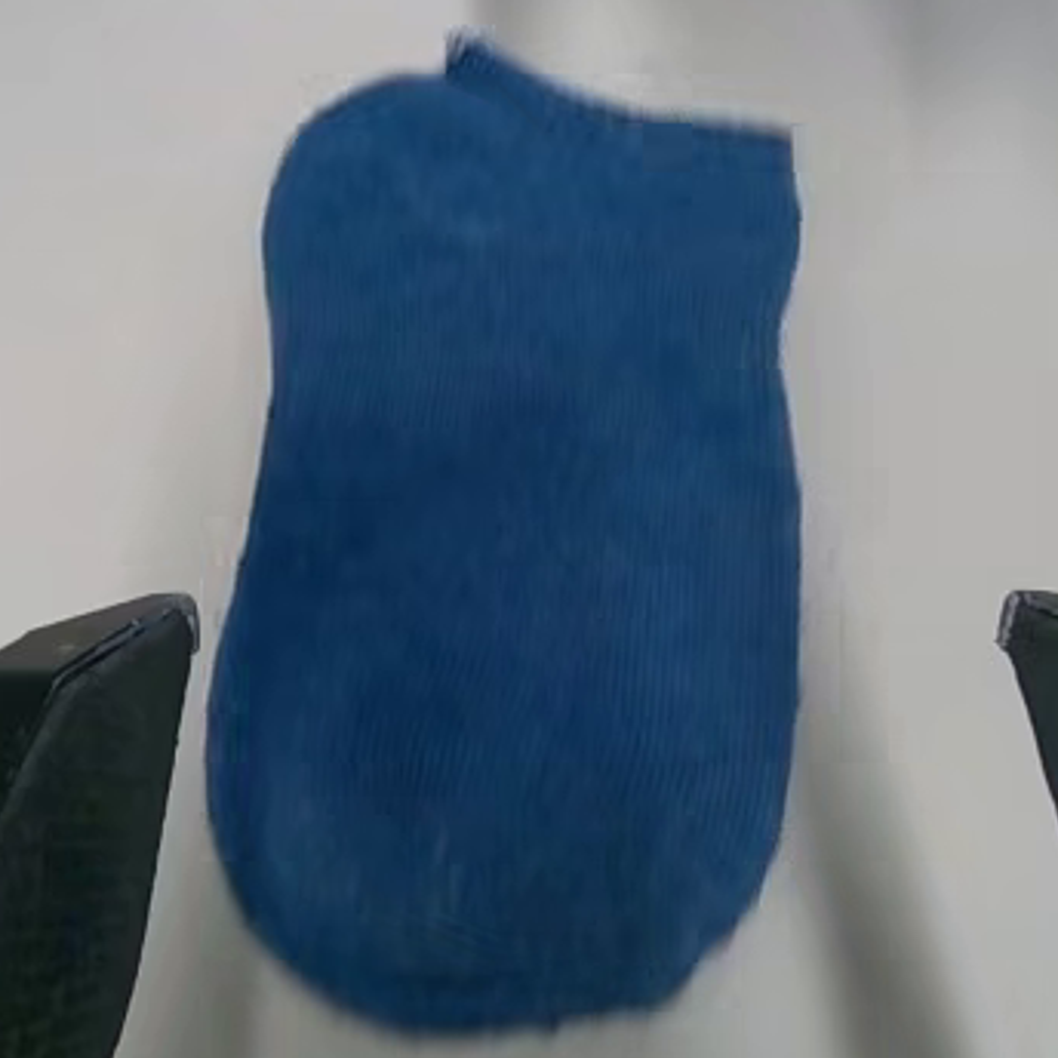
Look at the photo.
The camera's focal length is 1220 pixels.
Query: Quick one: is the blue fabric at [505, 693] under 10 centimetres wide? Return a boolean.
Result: true
